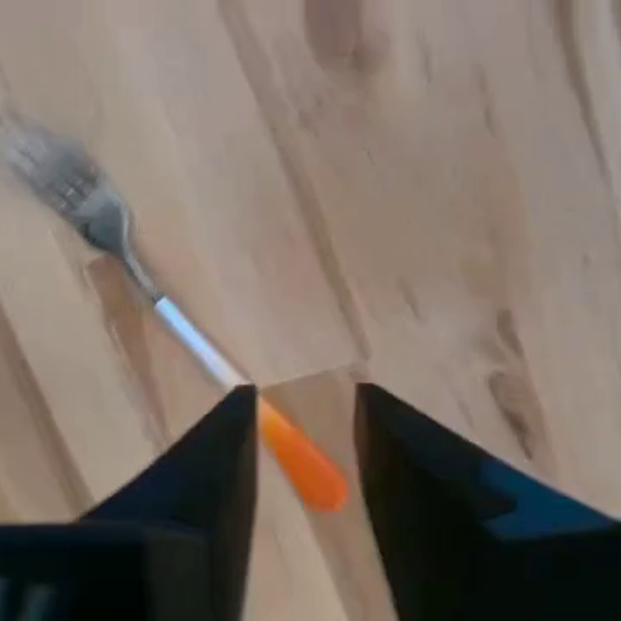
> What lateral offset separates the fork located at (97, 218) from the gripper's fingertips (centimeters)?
Left by 7.1 cm
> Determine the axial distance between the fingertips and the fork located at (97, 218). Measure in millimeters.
113 mm
